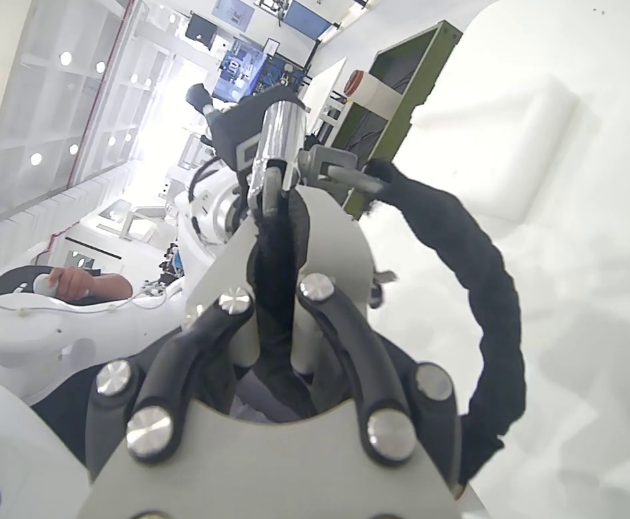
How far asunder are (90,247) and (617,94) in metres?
7.17

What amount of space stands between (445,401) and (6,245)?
6686 mm

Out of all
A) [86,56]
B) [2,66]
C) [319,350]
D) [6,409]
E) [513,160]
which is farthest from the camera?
[86,56]

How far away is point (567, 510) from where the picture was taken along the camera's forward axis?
0.876ft

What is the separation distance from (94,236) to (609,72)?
23.454ft

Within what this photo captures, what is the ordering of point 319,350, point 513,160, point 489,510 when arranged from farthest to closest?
point 513,160
point 489,510
point 319,350

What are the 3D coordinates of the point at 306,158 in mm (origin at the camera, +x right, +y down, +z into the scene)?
(-3, -39, 121)

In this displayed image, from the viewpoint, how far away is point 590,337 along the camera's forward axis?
0.29 meters

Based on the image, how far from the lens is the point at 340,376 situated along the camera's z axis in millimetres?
79

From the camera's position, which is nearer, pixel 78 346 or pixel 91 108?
pixel 78 346

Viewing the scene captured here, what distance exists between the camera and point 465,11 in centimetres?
212.8

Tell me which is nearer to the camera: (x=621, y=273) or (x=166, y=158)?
(x=621, y=273)

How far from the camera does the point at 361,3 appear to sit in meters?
4.05

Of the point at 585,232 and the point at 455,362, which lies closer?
the point at 585,232

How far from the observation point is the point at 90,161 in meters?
5.90

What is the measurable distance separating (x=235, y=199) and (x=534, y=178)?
0.33m

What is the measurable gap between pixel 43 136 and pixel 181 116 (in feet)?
8.21

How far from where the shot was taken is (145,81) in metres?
5.69

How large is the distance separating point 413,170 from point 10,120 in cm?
585.0

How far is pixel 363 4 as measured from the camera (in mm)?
4069

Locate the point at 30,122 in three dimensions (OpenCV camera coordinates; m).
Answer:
(-4.445, -2.100, 4.144)

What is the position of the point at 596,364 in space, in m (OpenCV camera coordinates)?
(0.228, 0.085, 0.283)

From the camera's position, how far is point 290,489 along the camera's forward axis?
0.06 m
